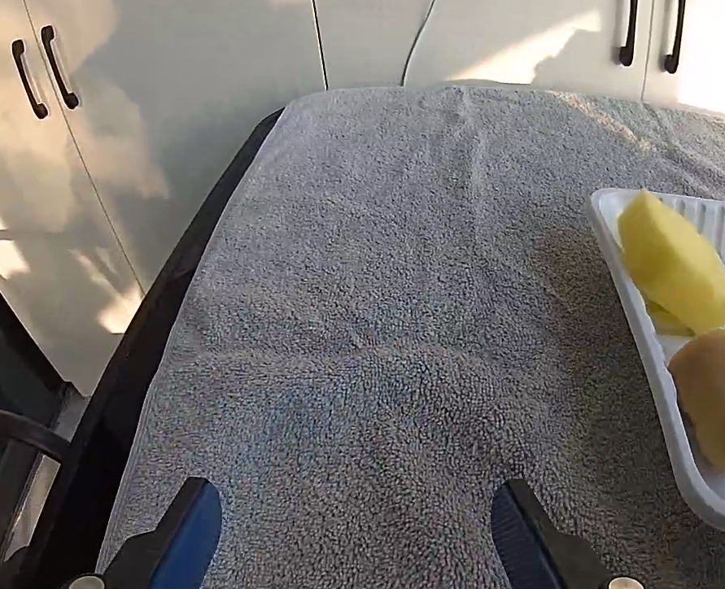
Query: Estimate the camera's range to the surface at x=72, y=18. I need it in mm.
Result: 502mm
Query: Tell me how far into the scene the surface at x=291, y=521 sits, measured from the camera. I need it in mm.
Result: 168mm
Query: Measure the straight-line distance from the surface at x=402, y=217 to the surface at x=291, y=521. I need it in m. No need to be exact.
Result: 0.19m
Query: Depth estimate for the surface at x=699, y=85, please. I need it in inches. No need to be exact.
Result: 19in
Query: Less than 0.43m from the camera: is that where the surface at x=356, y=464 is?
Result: yep
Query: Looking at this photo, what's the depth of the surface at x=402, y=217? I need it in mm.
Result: 303mm
